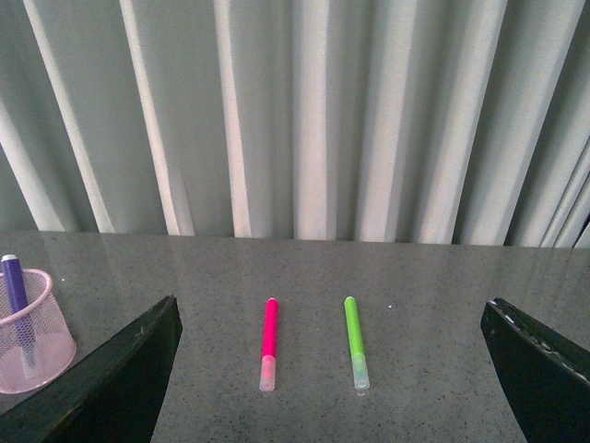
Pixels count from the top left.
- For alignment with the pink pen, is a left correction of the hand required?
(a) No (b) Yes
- (b)
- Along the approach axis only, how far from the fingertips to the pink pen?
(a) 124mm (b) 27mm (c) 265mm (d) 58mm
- (c)
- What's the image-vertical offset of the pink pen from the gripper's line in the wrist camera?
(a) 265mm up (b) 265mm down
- (b)
